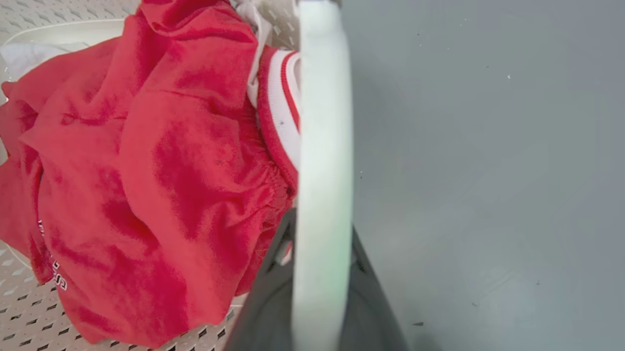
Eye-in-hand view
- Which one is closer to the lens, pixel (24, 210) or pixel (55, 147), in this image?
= pixel (55, 147)
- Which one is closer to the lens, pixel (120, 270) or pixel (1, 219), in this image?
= pixel (120, 270)
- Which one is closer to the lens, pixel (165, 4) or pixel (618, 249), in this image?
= pixel (165, 4)
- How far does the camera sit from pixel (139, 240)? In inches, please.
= 8
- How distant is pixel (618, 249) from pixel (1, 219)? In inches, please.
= 20
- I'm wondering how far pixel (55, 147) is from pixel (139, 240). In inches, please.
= 3
